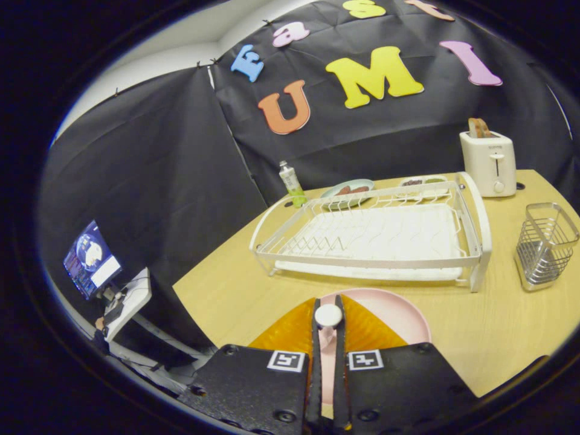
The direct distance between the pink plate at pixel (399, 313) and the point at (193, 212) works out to 39.1 inches.
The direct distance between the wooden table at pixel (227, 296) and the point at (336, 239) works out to 11.0 inches.
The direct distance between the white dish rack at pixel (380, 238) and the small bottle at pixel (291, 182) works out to 18.8 inches.
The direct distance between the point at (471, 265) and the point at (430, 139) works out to 25.6 inches.
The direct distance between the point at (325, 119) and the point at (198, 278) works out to 34.2 inches.
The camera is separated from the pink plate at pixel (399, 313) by 6.8 inches.
